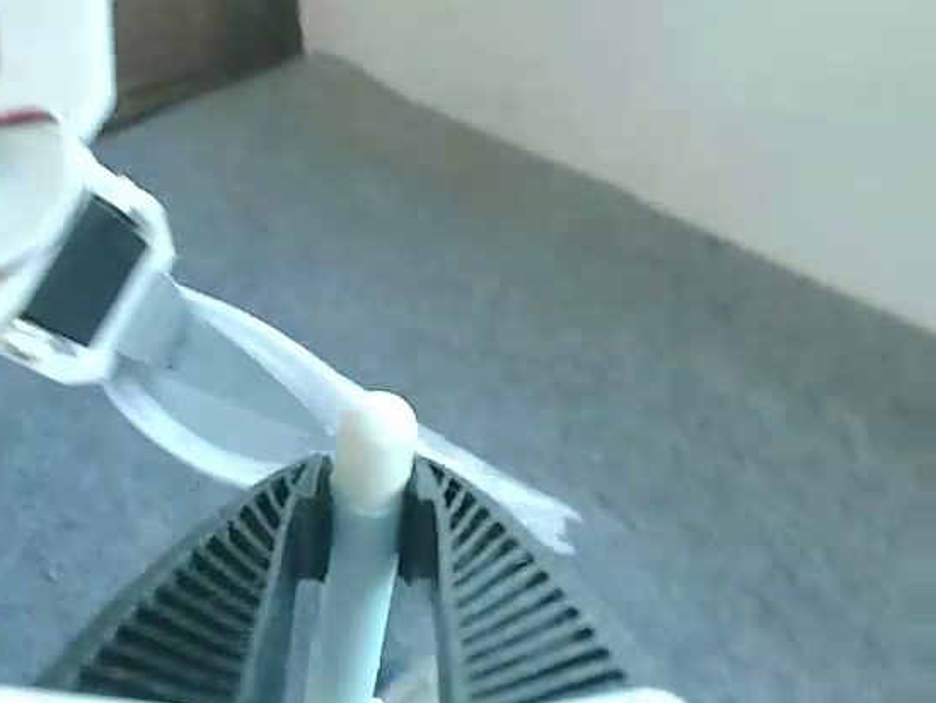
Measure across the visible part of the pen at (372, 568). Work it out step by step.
Physical size: about 1.2 cm
Edge pixels: (328, 562), (397, 572)
Size in pixels = sqrt((397 - 328)^2 + (572 - 562)^2) = 70 px
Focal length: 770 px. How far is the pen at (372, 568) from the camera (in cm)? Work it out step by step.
Depth = focal length * physical size / size in pixels = 770 * 1.2 / 70 = 13.2 cm
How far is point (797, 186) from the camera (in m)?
0.50
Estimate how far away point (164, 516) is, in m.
0.40
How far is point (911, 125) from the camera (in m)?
0.43
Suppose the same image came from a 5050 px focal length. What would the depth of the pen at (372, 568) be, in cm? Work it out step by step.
Depth = focal length * physical size / size in pixels = 5050 * 1.2 / 70 = 86.6 cm
